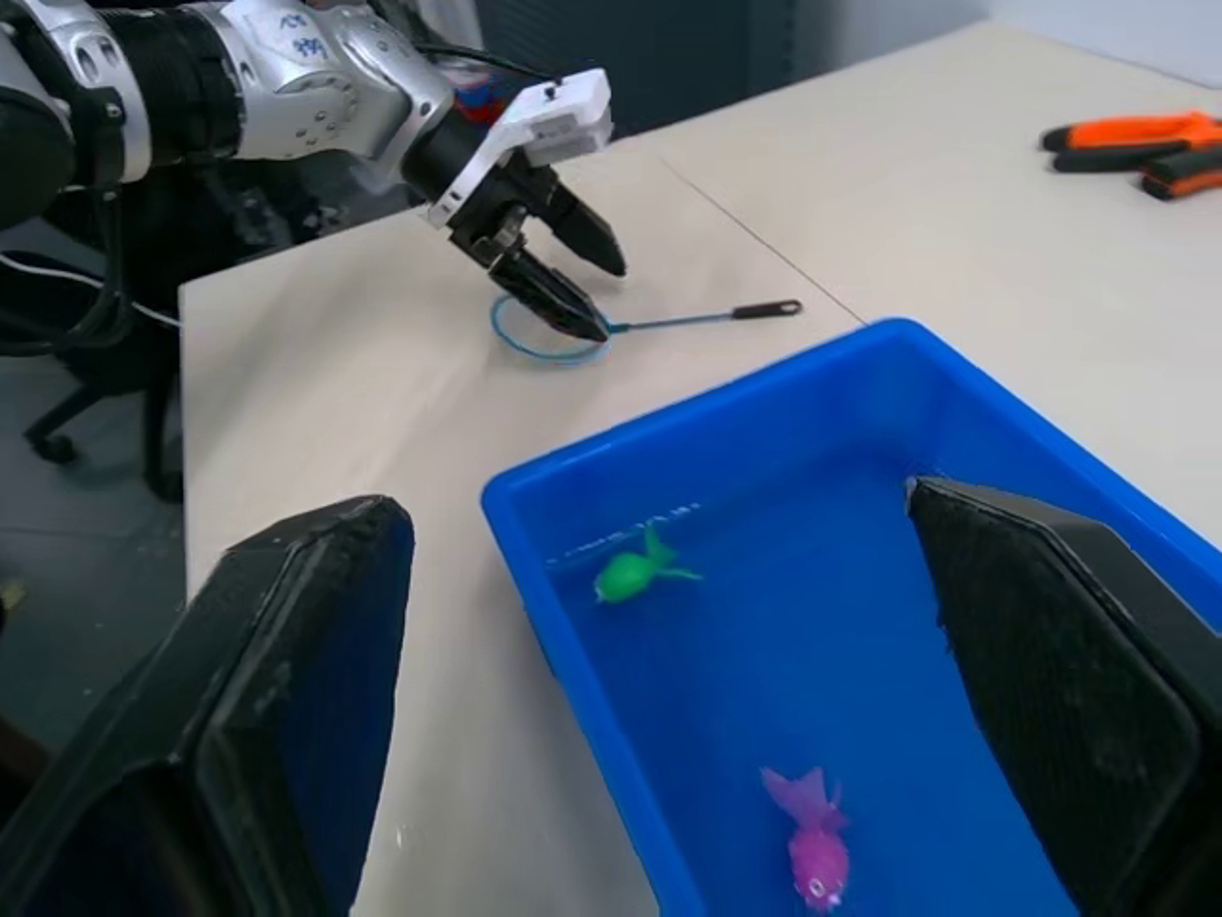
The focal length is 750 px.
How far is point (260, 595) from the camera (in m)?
0.065
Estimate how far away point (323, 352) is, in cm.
51.1
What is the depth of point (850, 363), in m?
0.315
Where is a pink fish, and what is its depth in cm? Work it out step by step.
Pixel: (816, 849)
Edges: (789, 842), (844, 826)
Apparent span = sqrt((844 - 789)^2 + (842 - 826)^2) = 57 px
True span: about 1.9 cm
Distance = focal length * true span / apparent span = 750 * 1.9 / 57 = 25.0 cm
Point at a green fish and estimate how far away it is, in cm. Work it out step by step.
Pixel: (625, 577)
Edges: (623, 601), (674, 552)
Apparent span = sqrt((674 - 623)^2 + (601 - 552)^2) = 71 px
True span: about 3.2 cm
Distance = focal length * true span / apparent span = 750 * 3.2 / 71 = 33.8 cm
